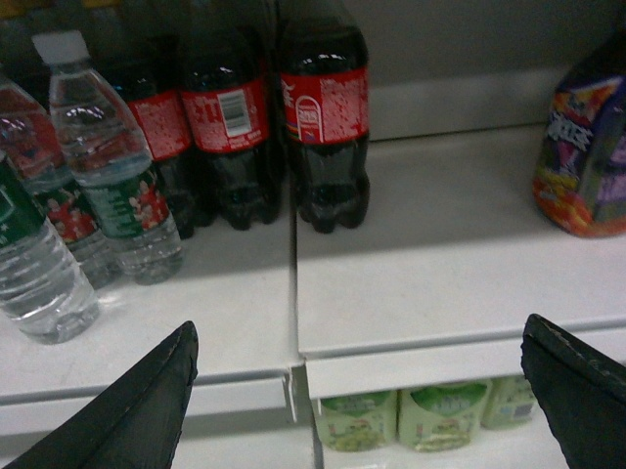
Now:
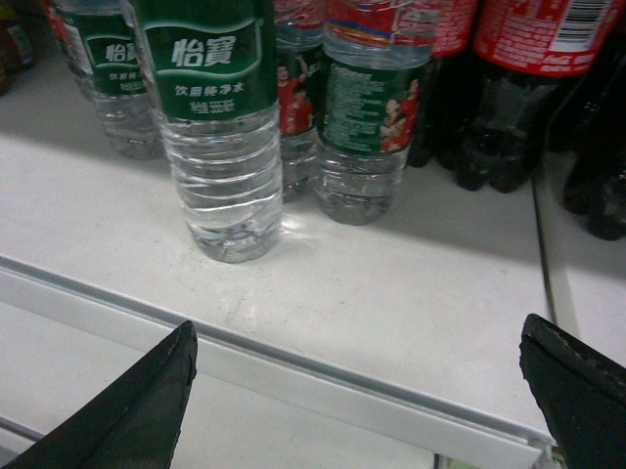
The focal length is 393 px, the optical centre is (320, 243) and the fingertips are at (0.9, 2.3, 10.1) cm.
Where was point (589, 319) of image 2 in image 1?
[307, 288]
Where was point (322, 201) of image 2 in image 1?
[130, 275]
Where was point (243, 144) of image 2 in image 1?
[22, 261]
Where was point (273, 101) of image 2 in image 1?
[40, 224]
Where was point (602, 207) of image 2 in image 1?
[315, 215]
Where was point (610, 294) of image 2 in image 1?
[323, 267]
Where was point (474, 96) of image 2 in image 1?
[211, 171]
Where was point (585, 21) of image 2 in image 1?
[237, 117]
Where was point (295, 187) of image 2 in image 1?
[109, 271]
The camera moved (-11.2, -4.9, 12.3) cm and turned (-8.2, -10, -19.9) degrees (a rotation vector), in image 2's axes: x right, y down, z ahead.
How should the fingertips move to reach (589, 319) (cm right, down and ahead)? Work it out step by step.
Same point in image 1: (307, 288)
Lens distortion: small
Without the rotation = (307, 288) rotated by (8.2, 10, 19.9) degrees = (370, 237)
Disparity in x = 370 − 589 = -219 px
Pixels from centre = 370 − 320 = 50 px
Depth = (focal length × move right − pixels from centre × move ahead) / disparity = (393 × (-11.2) − 50 × 12.3) / (-219) = (-4401.6 − 615) / (-219) = -5016.6 / (-219) = 22.9 cm
Right of the camera = (x − centre x) × depth / focal length = (589 − 320) × 22.9 / 393 = 15.7 cm
Down from the camera = (y − centre y) × depth / focal length = (319 − 243) × 22.9 / 393 = 4.4 cm
From the fingertips = (right, down, depth) − fingertips = (15.7, 4.4, 22.9) − (0.9, 2.3, 10.1) = (14.8, 2.1, 12.8) cm
Between the fingers? no
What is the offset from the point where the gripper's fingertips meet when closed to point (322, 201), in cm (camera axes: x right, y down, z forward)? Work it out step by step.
Same point in image 1: (130, 275)
Lens distortion: small
Without the rotation = (130, 275) rotated by (8.2, 10, 19.9) degrees = (216, 168)
Disparity in x = 216 − 322 = -106 px
Pixels from centre = 216 − 320 = -104 px
Depth = (focal length × move right − pixels from centre × move ahead) / disparity = (393 × (-11.2) − (-104) × 12.3) / (-106) = (-4401.6 − (-1279.2)) / (-106) = -3122.4 / (-106) = 29.5 cm
Right of the camera = (x − centre x) × depth / focal length = (322 − 320) × 29.5 / 393 = 0.2 cm
Down from the camera = (y − centre y) × depth / focal length = (201 − 243) × 29.5 / 393 = -3.2 cm
From the fingertips = (right, down, depth) − fingertips = (0.2, -3.2, 29.5) − (0.9, 2.3, 10.1) = (-0.7, -5.5, 19.4) cm
Between the fingers? no
